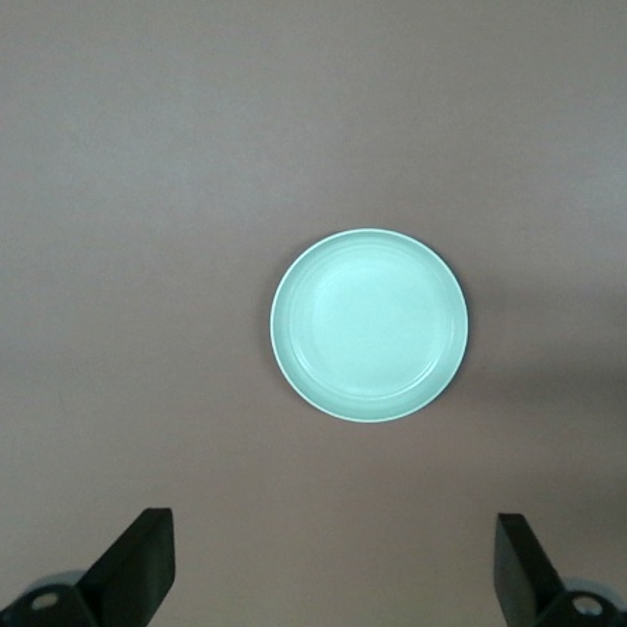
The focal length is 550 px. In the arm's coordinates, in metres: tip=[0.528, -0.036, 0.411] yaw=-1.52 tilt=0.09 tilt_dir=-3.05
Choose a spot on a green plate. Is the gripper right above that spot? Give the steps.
Green plate: pixel (368, 323)
Spot straight below the gripper: (359, 324)
Offset right in the picture: about 0.009 m
Offset up in the picture: about 0.002 m
Picture right, in the arm's axes = (cos(yaw), sin(yaw)) = (cos(-1.52), sin(-1.52)) = (0.051, -0.999)
Picture up, in the arm's axes = (-sin(yaw), cos(yaw)) = (0.999, 0.051)
Move = offset right * picture right + offset up * picture up = 0.009 * (0.051, -0.999) + 0.002 * (0.999, 0.051) = (0.002, -0.009) m
Goal = tip + move = (0.528, -0.036) + (0.002, -0.009) = (0.530, -0.045) m
Length of the move = sqrt(0.002^2 + (-0.009)^2) = 0.009 m
Lined up (within 0.02 m)? 0.009 < 0.02, so yes
